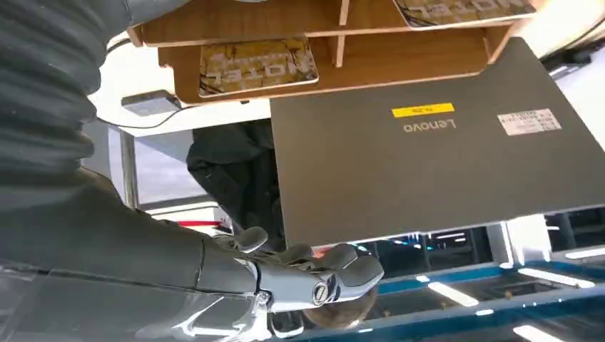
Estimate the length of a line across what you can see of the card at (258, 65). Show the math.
Real size ≈ 5.4 cm
Edge pixels: (199, 71), (314, 61)
Size in pixels = sqrt((314 - 199)^2 + (71 - 61)^2) = 115 px
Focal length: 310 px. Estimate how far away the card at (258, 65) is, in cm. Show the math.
Distance from the camera = focal length * real size / size in pixels = 310 * 5.4 / 115 = 14.6 cm
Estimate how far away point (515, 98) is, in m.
0.359
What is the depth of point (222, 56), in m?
0.148
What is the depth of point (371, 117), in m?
0.352
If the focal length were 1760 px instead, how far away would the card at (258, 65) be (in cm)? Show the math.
Distance from the camera = focal length * real size / size in pixels = 1760 * 5.4 / 115 = 82.6 cm
